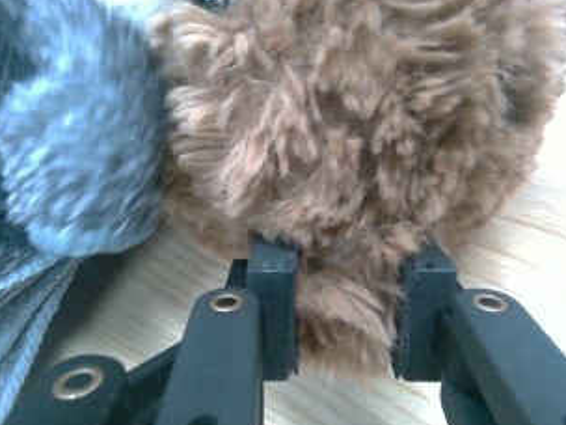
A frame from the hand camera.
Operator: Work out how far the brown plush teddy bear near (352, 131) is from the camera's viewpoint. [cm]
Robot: About 7.7 centimeters.
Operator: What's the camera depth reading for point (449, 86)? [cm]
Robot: About 7.3 centimeters.
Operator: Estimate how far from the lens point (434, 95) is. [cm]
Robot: About 7.3 centimeters.
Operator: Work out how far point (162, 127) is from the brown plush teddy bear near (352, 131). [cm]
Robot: About 4.4 centimeters.
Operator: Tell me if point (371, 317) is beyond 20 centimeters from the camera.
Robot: No.
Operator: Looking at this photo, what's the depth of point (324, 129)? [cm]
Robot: About 7.7 centimeters.
